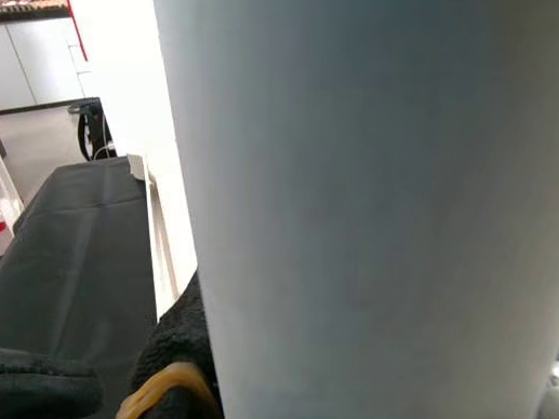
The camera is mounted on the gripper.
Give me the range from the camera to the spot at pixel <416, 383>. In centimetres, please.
5.5 cm

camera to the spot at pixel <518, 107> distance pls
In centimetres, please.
4.0 cm

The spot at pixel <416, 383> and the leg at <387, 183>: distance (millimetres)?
28 mm

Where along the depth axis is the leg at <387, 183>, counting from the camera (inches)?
1.7 in

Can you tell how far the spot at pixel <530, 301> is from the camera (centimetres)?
5.1 cm

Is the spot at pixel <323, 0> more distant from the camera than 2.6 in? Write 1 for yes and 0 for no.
0

